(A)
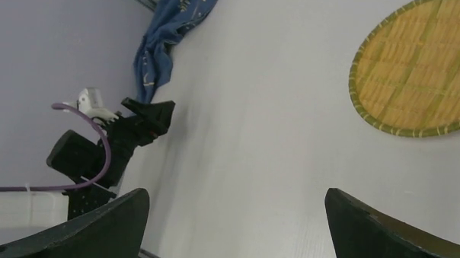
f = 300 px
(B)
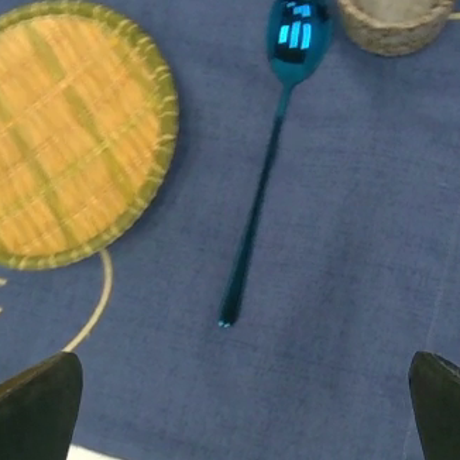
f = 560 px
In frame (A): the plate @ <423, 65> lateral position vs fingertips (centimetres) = right by 21.2
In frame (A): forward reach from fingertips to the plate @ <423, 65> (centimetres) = 21.4
